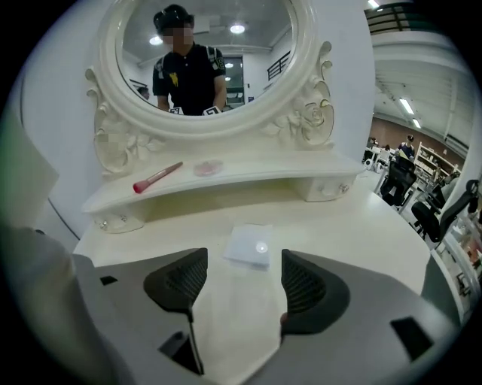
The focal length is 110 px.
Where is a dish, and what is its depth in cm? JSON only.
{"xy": [208, 167], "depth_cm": 19.9}
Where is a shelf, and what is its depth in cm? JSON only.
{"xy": [286, 174], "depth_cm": 18.4}
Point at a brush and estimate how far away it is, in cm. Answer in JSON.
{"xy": [158, 177], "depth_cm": 18.2}
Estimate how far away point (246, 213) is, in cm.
23.8
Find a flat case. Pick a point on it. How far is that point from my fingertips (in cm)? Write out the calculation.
Where the fingertips would meet: at (236, 247), depth ≈ 10.7 cm
Flat case: at (251, 244), depth ≈ 17.8 cm
Forward = object depth - fingertip depth = 17.8 - 10.7 = 7.1 cm
Right of the fingertips ≈ 2.0 cm
Down from the fingertips ≈ 3.0 cm
Straight-line distance = sqrt(forward^2 + right^2 + down^2) = sqrt(7.1^2 + 2.0^2 + 3.0^2) = 8.0 cm
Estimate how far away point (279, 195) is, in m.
0.278
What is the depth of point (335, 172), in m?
0.193
